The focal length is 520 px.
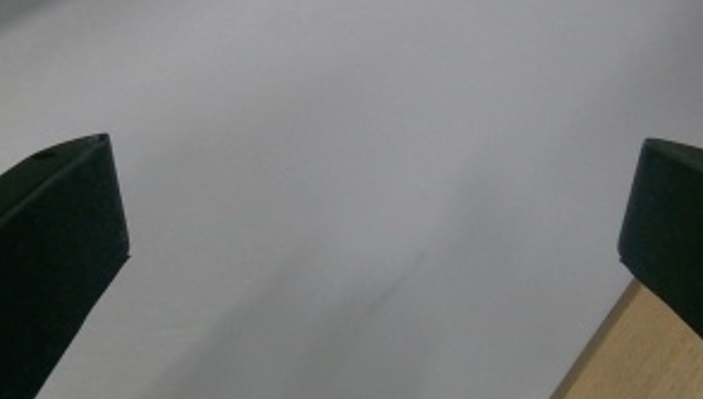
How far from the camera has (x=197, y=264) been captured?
0.454ft

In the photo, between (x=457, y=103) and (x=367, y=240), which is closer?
(x=367, y=240)

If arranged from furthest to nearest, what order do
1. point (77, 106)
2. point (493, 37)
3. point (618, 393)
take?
point (493, 37)
point (77, 106)
point (618, 393)

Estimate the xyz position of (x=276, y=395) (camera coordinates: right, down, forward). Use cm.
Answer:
(-1.8, 4.6, 12.3)

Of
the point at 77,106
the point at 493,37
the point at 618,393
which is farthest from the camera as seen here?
the point at 493,37

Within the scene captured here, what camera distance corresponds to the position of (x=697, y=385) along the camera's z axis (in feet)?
0.43

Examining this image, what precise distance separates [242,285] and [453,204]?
64mm

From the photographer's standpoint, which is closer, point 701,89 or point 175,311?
point 175,311

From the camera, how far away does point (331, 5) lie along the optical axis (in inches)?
7.46

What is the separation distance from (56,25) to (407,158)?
13.5 centimetres

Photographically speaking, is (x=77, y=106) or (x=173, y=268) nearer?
(x=173, y=268)

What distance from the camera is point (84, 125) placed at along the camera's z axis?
0.16 m

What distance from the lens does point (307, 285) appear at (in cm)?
13.7

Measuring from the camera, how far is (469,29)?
7.35 inches

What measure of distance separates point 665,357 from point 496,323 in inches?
1.66

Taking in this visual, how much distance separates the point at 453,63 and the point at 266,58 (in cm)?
6.5

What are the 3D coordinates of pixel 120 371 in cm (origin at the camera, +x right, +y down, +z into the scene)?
(-5.5, 4.1, 12.4)

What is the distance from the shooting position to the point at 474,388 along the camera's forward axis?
0.13 meters

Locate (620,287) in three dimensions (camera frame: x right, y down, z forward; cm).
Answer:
(7.2, 2.3, 14.2)

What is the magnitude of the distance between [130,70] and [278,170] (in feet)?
0.22

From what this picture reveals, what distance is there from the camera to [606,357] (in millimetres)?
132

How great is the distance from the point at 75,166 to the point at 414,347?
8.9 cm

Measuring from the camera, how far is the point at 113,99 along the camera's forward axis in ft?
0.54
